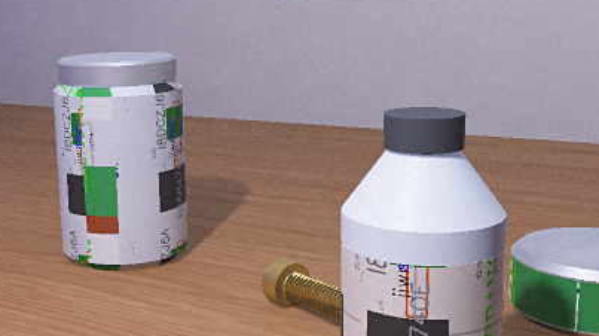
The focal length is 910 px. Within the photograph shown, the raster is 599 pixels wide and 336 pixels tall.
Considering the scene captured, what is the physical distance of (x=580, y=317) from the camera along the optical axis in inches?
18.13

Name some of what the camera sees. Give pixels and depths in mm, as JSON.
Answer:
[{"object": "can", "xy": [574, 281], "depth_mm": 459}, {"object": "bottle", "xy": [422, 292], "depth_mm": 338}]

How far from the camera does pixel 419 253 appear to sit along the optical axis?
1.101 ft

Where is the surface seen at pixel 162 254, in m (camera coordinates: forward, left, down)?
(0.561, 0.085, 0.054)

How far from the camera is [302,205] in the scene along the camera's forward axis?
713 millimetres

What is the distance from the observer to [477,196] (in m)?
0.346

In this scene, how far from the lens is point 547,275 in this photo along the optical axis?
467 millimetres

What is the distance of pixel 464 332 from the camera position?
34.4 centimetres

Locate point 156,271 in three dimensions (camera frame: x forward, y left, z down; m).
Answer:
(0.556, 0.088, 0.064)

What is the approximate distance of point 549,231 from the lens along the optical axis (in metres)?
0.523

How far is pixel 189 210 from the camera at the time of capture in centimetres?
69.9
